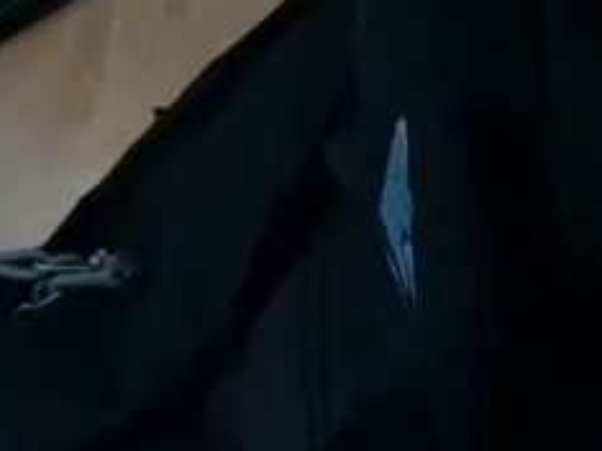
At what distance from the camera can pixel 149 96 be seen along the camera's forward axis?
0.449 m

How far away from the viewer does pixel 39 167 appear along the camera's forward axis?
47.4cm

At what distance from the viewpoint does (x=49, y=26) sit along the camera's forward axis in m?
0.568

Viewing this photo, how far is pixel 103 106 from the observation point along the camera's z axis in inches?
18.58

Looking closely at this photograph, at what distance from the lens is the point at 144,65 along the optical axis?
47.1 cm

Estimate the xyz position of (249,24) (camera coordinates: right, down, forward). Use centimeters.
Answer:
(-2.6, -10.4, 43.4)

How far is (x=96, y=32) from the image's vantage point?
0.527 metres

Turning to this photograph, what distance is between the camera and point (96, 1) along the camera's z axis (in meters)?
0.550

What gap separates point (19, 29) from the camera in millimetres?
592

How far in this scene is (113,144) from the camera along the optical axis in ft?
1.459
